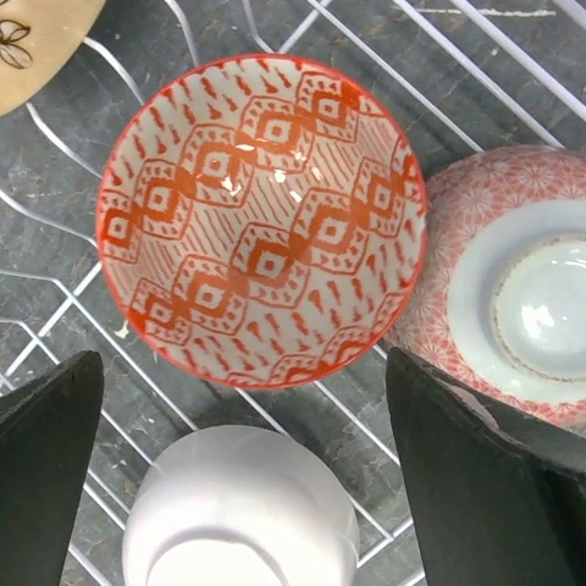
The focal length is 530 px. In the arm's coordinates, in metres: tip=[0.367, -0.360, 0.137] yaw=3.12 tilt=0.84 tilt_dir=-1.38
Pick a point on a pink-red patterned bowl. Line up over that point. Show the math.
Pink-red patterned bowl: at (260, 200)
Spot straight below the gripper: (280, 331)
Error right in the image ≈ -0.012 m
Error up in the image ≈ 0.055 m
Image right, in the arm's axes = (cos(yaw), sin(yaw)) = (cos(3.12), sin(3.12)) = (-1.000, 0.022)
Image up, in the arm's axes = (-sin(yaw), cos(yaw)) = (-0.022, -1.000)
Move = error right × image right + error up × image up = -0.012 × (-1.000, 0.022) + 0.055 × (-0.022, -1.000) = (0.011, -0.055) m
New position = tip + move = (0.367, -0.360) + (0.011, -0.055) = (0.378, -0.415) m
Length of the move = √(0.011² + (-0.055)²) = 0.056 m
Lined up before moving (within 0.02 m)? 0.056 ≥ 0.02, so no
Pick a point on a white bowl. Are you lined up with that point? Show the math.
White bowl: at (242, 518)
Spot straight below the gripper: (280, 331)
Error right in the image ≈ -0.013 m
Error up in the image ≈ -0.072 m
Image right, in the arm's axes = (cos(yaw), sin(yaw)) = (cos(3.12), sin(3.12)) = (-1.000, 0.022)
Image up, in the arm's axes = (-sin(yaw), cos(yaw)) = (-0.022, -1.000)
Move = error right × image right + error up × image up = -0.013 × (-1.000, 0.022) + (-0.072) × (-0.022, -1.000) = (0.015, 0.072) m
New position = tip + move = (0.367, -0.360) + (0.015, 0.072) = (0.382, -0.288) m
Length of the move = √(0.015² + 0.072²) = 0.074 m
Lined up (within 0.02 m)? 0.074 ≥ 0.02, so no
